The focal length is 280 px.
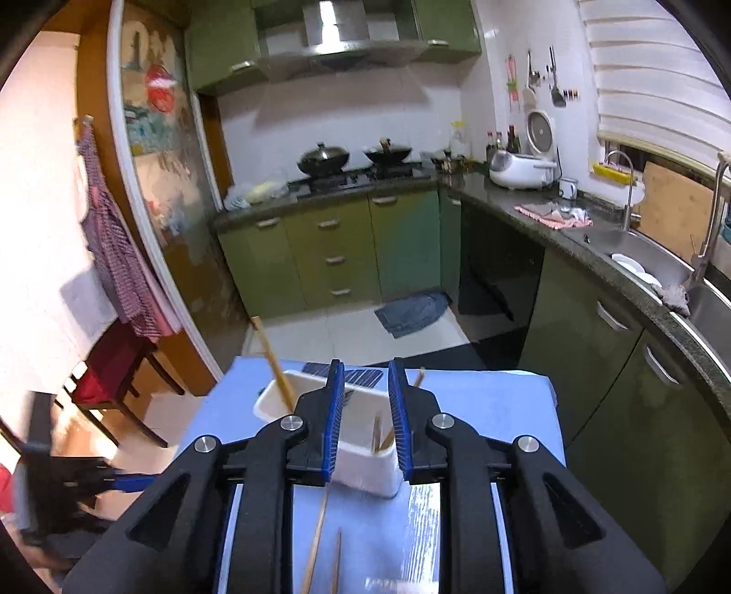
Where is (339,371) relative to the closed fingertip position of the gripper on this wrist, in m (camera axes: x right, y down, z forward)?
(-0.011, -0.008, -0.015)

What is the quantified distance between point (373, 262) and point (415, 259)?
0.855 feet

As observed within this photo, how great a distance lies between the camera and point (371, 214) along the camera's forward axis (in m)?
1.501

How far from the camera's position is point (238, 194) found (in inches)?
61.24

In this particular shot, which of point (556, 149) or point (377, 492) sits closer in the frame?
point (377, 492)

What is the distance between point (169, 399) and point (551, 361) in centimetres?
197.0

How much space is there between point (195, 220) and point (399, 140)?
4.785 ft

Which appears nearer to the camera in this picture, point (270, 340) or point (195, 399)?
point (195, 399)

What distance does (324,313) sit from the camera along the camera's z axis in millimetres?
1913

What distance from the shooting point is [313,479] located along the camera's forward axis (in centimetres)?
6.3

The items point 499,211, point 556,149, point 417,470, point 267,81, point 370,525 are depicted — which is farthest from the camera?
point 267,81

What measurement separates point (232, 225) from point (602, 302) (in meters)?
1.662

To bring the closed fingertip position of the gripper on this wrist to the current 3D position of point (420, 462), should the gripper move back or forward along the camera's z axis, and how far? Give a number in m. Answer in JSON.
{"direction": "back", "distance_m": 0.062}

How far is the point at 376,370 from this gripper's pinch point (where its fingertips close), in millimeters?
367

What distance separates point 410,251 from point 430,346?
57.7cm

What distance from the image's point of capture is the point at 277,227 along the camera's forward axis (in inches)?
57.81

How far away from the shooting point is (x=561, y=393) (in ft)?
2.318

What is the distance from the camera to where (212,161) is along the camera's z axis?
4.727ft

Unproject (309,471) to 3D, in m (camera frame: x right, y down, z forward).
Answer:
(-0.014, 0.045, 0.063)

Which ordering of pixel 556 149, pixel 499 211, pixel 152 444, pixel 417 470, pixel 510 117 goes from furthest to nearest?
pixel 510 117
pixel 152 444
pixel 556 149
pixel 499 211
pixel 417 470

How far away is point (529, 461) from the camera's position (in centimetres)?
5.8

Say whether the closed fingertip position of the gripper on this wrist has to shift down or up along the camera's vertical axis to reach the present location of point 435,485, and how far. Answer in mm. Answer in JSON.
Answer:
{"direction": "down", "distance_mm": 201}

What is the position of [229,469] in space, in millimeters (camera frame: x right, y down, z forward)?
(-37, 46, 61)

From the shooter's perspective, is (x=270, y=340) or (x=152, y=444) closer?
(x=152, y=444)

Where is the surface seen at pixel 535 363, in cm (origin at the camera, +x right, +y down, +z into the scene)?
(61.9, 22.2, 86.0)

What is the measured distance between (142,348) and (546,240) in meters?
1.849

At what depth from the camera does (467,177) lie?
143.4 centimetres
